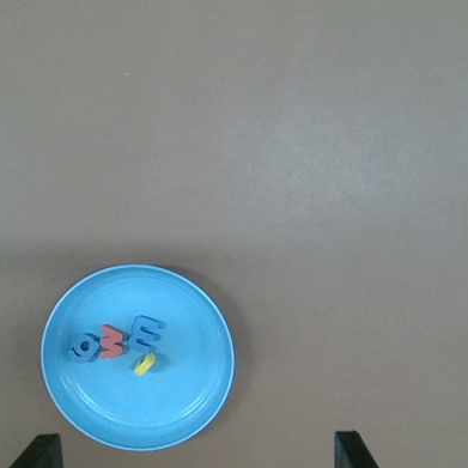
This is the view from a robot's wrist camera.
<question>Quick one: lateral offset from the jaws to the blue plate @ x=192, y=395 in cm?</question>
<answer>Left: 2.7 cm</answer>
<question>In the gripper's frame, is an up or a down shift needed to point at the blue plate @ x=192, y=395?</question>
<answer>Down</answer>
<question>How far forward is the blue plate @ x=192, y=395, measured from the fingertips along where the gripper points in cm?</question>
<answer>Approximately 32.0 cm</answer>
